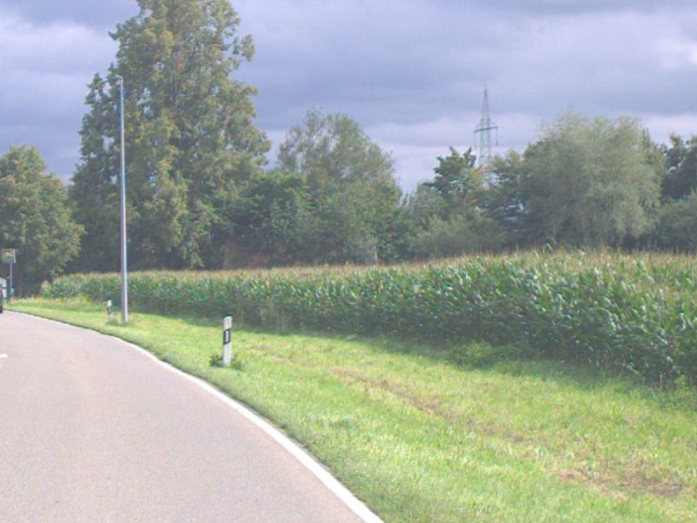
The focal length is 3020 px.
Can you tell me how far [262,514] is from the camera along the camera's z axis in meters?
19.8

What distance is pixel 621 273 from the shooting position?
52149 millimetres

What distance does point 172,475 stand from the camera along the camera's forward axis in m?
23.6

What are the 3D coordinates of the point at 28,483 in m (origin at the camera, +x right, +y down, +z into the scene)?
(-2.42, 1.67, 22.73)

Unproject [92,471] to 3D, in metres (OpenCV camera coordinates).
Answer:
(-2.05, 1.67, 24.12)

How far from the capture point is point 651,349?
49.3 m

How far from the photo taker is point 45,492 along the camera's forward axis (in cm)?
2160

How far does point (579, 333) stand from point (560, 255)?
282cm

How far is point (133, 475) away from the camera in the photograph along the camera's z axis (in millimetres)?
23703

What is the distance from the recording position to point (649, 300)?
48.9 meters

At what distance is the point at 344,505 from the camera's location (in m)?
20.6

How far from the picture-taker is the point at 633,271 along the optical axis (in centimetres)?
5093

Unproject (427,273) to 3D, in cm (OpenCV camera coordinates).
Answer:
(196, 30, 7578)
